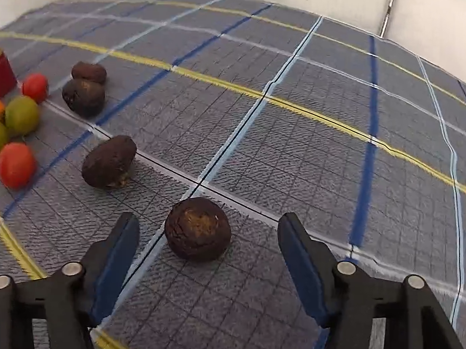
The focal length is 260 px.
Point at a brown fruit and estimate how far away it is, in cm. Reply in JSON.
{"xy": [197, 228], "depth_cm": 12.3}
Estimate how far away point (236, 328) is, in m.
0.106
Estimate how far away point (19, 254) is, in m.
0.123
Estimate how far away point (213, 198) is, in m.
0.158
